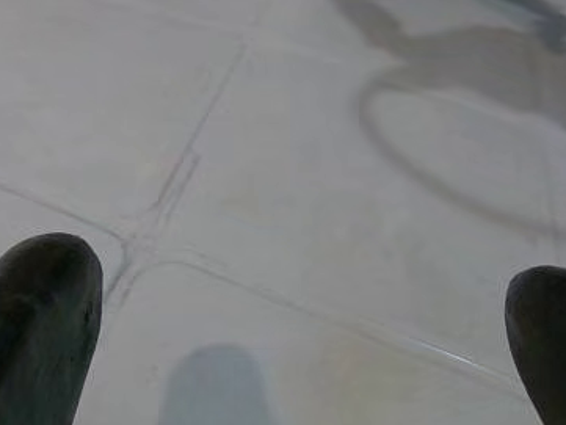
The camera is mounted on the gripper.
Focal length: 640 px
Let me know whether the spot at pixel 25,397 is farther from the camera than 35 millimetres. Yes
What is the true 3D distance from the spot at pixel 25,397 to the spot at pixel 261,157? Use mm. Approximately 137 millimetres
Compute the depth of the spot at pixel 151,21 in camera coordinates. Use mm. Approximately 254 millimetres
